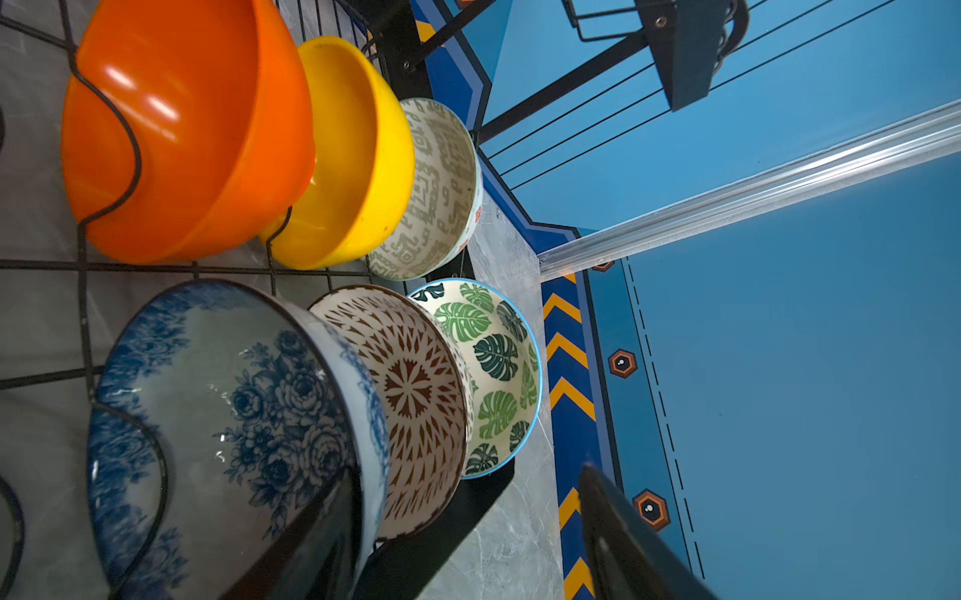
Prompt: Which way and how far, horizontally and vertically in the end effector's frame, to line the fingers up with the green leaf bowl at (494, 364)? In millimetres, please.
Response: Right by 17 millimetres, then down by 75 millimetres

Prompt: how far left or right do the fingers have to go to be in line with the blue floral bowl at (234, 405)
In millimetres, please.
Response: Left by 105 millimetres

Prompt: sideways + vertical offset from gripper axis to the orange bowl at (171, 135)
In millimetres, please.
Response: Left by 135 millimetres, then up by 80 millimetres

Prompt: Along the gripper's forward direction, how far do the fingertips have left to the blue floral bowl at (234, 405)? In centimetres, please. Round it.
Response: 5 centimetres

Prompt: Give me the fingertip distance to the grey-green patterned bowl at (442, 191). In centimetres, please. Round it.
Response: 22 centimetres

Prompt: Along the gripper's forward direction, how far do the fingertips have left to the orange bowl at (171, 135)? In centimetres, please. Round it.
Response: 10 centimetres

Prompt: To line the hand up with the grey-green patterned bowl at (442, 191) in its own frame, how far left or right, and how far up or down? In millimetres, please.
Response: Left by 26 millimetres, then up by 34 millimetres

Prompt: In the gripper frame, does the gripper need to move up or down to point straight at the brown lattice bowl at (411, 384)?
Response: Down

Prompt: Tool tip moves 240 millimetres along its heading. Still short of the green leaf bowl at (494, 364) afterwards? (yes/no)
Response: No

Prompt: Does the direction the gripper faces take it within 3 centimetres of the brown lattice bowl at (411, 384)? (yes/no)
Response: No

